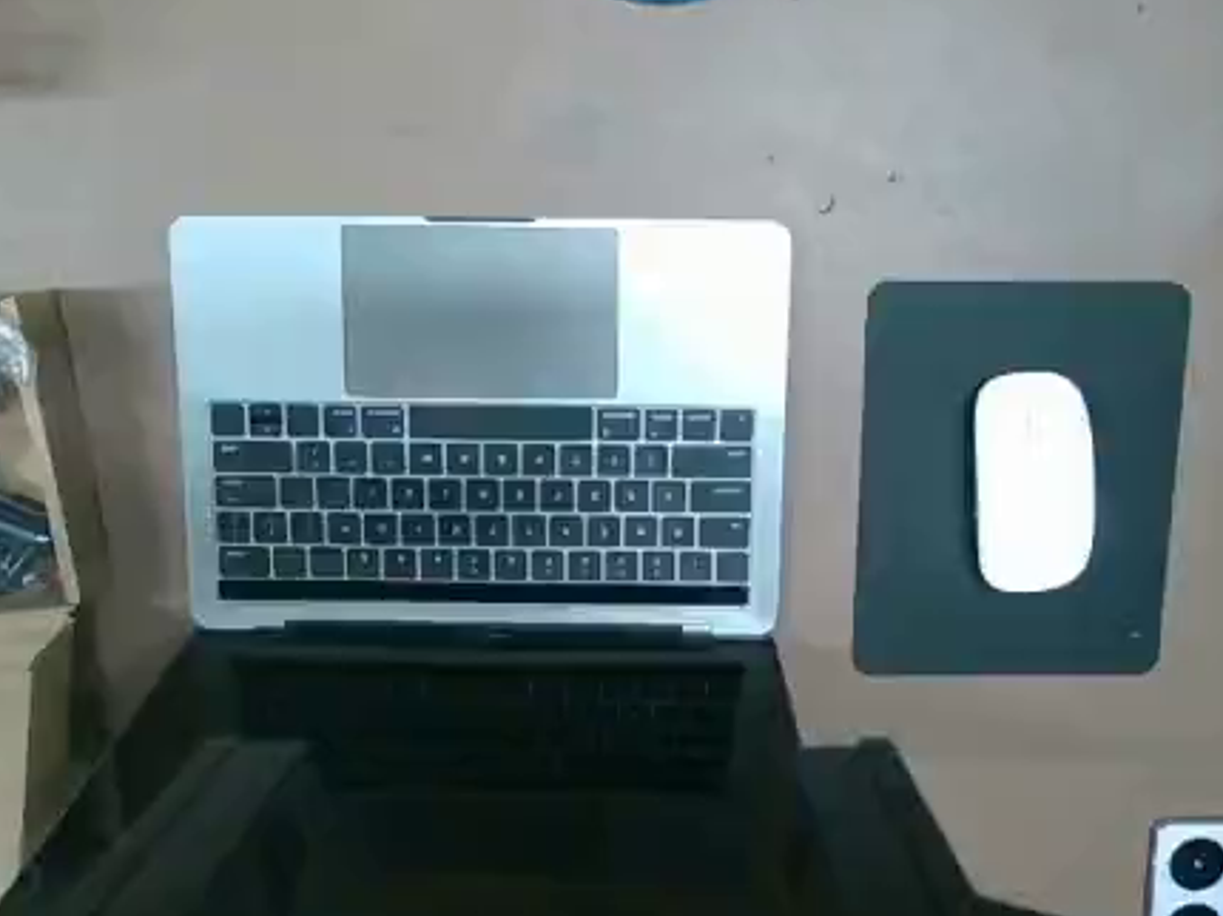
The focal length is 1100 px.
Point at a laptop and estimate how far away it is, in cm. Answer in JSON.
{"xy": [484, 445], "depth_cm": 55.9}
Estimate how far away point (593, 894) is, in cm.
39.4
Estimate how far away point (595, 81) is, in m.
0.532
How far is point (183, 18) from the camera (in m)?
0.527
